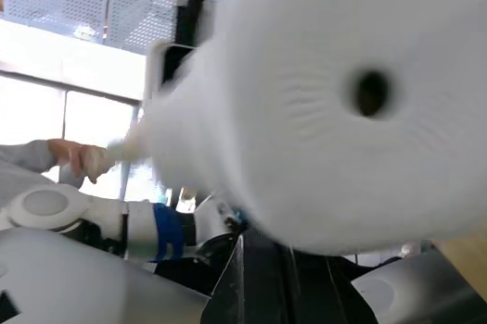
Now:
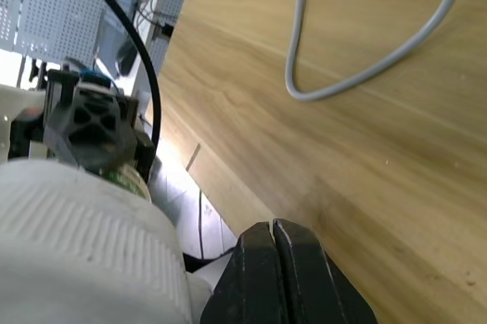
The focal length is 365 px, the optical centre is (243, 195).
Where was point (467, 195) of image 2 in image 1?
out of view
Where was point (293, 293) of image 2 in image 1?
on the gripper
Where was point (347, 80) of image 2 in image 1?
out of view
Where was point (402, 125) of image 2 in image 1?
out of view
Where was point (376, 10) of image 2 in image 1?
out of view
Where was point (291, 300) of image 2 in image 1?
on the gripper
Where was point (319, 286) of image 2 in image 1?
on the gripper
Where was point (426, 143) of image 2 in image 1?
out of view
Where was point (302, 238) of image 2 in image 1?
on the gripper
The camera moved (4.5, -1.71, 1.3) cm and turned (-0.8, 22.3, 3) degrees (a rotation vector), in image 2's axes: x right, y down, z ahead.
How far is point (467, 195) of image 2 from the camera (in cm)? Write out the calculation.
In image 1: out of view, so can't triangulate
Estimated depth ≈ 22.1 cm
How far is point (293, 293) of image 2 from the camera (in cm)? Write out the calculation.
In image 1: it moves with the camera, so can't triangulate
Estimated depth ≈ 6.4 cm
